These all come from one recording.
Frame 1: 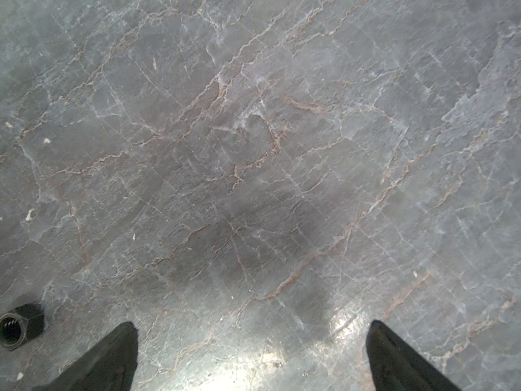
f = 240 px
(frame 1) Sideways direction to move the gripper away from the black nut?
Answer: Right.
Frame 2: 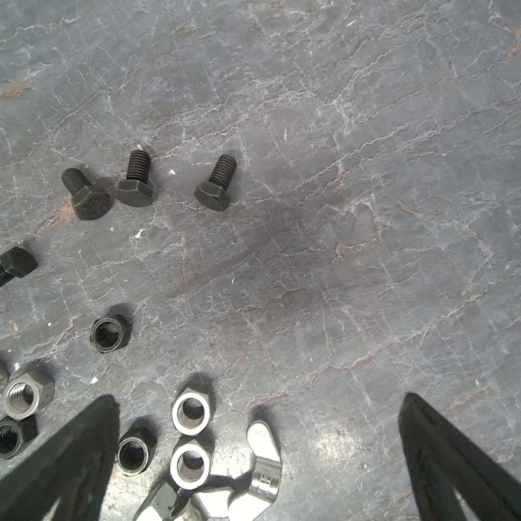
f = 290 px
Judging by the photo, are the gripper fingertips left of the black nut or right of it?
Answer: Right.
